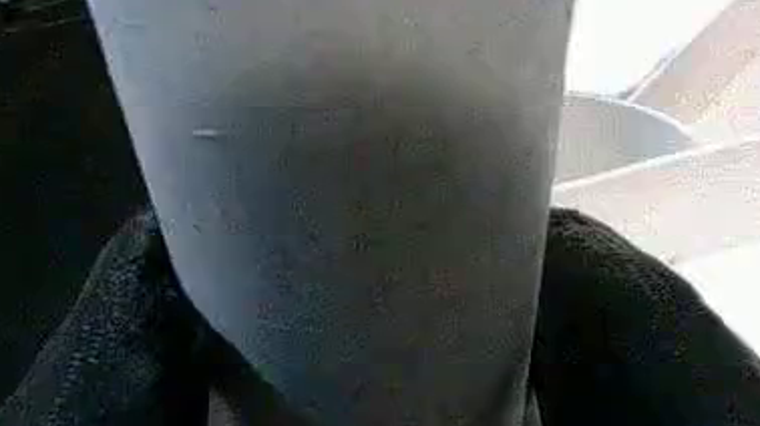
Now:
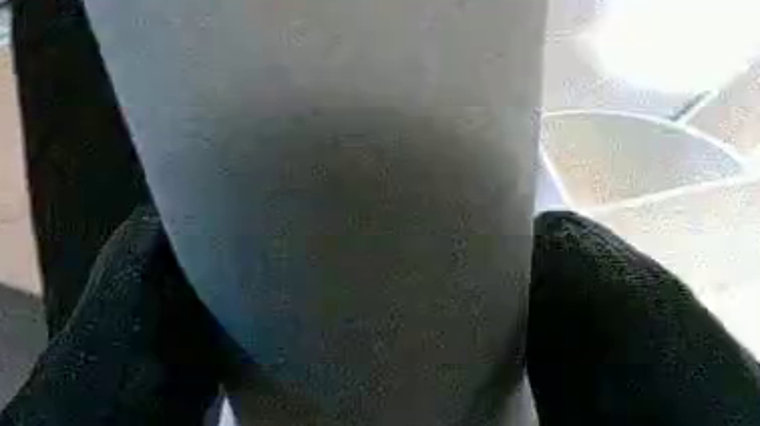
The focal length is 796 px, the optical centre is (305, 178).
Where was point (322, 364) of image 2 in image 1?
on the gripper
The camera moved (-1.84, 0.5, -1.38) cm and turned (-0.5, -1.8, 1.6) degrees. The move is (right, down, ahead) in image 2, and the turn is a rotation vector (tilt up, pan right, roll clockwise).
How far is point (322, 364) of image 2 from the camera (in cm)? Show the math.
In image 1: it moves with the camera, so can't triangulate
Depth by eye ≈ 8.3 cm
